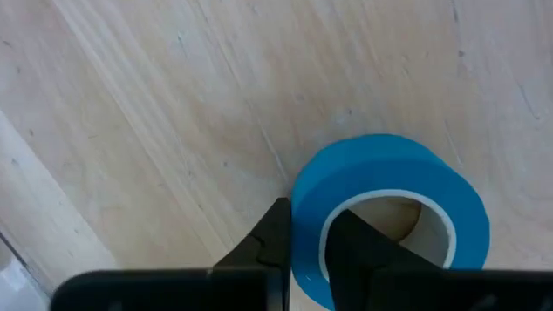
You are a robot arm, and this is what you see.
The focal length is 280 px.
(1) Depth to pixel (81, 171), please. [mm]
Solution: 123 millimeters
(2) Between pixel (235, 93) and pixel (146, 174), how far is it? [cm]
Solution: 5.3 centimeters
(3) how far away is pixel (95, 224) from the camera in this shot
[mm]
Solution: 132 millimeters
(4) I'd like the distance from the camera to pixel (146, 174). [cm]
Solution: 11.9 centimeters
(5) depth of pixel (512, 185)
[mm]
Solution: 104 millimeters
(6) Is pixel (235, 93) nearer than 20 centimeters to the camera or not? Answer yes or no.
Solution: Yes
